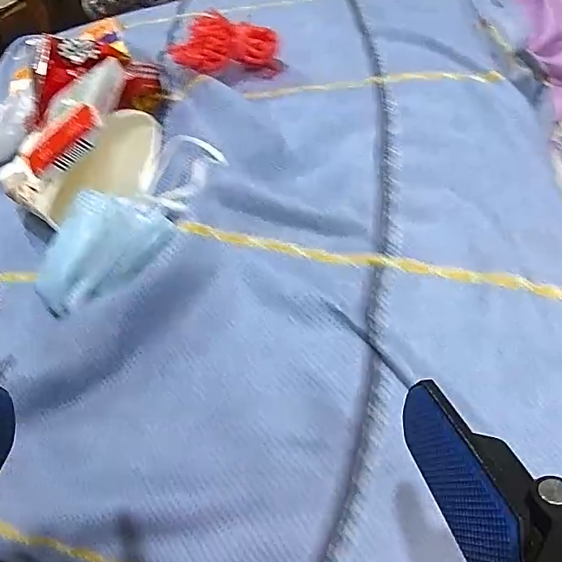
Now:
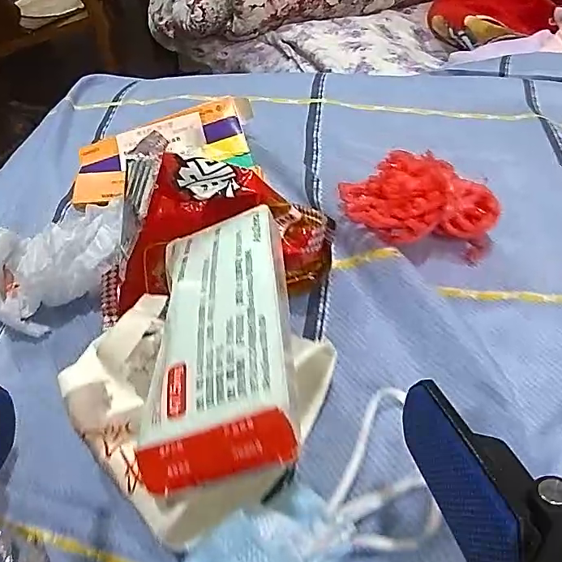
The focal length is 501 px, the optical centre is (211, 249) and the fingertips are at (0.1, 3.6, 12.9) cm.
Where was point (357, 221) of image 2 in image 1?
[178, 62]
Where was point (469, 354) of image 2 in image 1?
[256, 122]
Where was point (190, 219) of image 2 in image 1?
[72, 76]
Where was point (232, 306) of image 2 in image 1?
[86, 104]
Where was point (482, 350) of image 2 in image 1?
[268, 119]
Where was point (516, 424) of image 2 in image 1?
[289, 150]
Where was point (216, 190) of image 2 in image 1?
[85, 56]
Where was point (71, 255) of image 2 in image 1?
[7, 117]
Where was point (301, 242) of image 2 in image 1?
[143, 81]
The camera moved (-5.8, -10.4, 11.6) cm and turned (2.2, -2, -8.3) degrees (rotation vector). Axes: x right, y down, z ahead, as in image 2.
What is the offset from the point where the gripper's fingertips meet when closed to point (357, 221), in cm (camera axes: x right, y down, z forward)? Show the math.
In image 1: (178, 62)
Lens distortion: too large to triangulate
Estimated depth ≈ 22.2 cm
Right of the camera ≈ 6.7 cm
Down from the camera ≈ -1.3 cm
From the fingertips = (right, down, depth) - fingertips = (6.7, -1.3, 22.2) - (0.1, 3.6, 12.9) = (6.6, -4.9, 9.3) cm
Would the fingertips close on that exact spot? no
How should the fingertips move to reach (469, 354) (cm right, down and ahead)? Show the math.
In image 1: (256, 122)
Lens distortion: too large to triangulate
Estimated depth ≈ 17.7 cm
Right of the camera ≈ 10.3 cm
Down from the camera ≈ 4.2 cm
From the fingertips = (right, down, depth) - fingertips = (10.3, 4.2, 17.7) - (0.1, 3.6, 12.9) = (10.2, 0.6, 4.8) cm
Would the fingertips close on that exact spot? no
